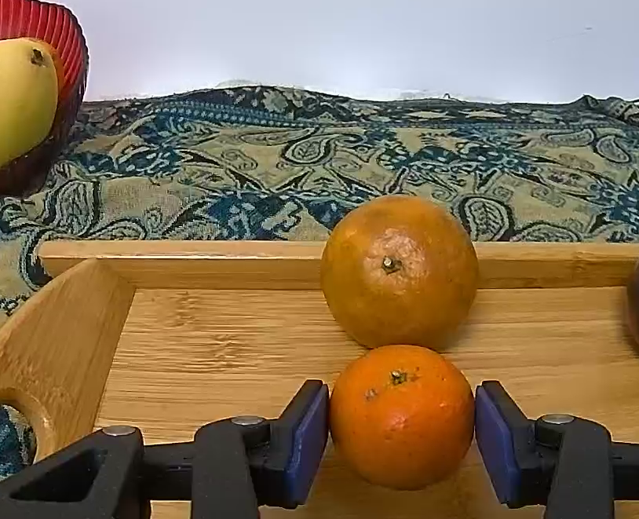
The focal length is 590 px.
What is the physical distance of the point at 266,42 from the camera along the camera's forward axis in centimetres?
53.4

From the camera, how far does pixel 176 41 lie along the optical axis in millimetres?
529

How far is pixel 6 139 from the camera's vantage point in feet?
1.006

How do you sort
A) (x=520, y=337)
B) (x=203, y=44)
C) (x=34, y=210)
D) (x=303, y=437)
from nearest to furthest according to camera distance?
(x=303, y=437)
(x=520, y=337)
(x=34, y=210)
(x=203, y=44)

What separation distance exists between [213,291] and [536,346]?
0.128 m

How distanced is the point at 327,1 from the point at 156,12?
6.48 inches

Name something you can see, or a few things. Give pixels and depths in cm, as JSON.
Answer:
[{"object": "wooden tray", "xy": [220, 342], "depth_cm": 21.3}]

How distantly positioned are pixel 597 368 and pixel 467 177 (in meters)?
0.174

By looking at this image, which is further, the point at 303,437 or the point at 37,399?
the point at 37,399

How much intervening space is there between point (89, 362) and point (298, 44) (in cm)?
42.0

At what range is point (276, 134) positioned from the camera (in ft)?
1.326

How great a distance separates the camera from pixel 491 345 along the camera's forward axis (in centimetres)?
20.9

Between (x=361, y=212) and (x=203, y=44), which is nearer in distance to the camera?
(x=361, y=212)

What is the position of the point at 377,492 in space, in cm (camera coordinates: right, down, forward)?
(1.5, 6.9, 16.3)

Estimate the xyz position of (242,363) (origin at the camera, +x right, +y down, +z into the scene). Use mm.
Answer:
(-28, 36, 205)

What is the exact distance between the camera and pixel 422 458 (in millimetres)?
145

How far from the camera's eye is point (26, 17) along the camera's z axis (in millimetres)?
390

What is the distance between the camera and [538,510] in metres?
0.154
